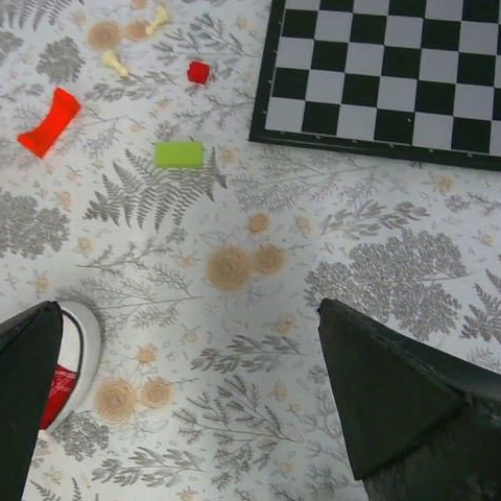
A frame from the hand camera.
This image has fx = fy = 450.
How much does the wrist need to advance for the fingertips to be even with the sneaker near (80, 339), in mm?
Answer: 126mm ahead.
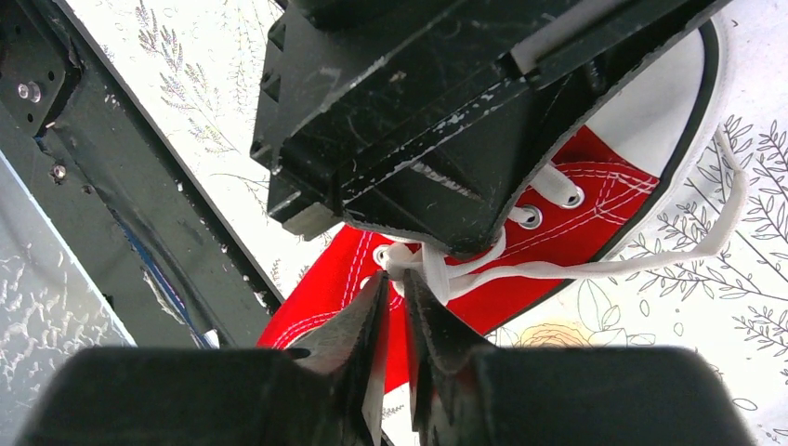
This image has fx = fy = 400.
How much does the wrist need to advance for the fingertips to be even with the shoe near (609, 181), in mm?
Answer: 15mm ahead.
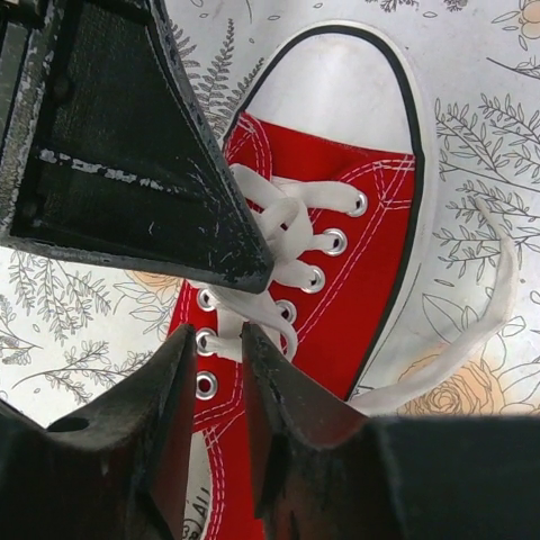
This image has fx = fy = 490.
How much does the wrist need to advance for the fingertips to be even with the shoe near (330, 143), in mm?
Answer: 70mm ahead.
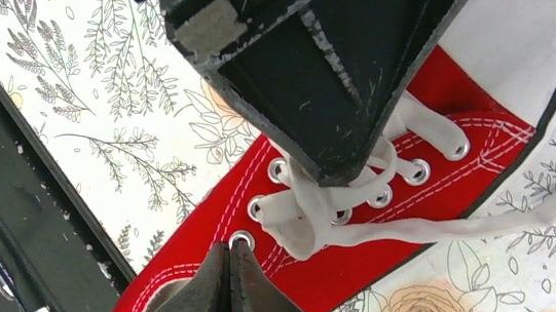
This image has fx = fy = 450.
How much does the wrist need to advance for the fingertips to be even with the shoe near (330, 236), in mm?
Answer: 9mm ahead.
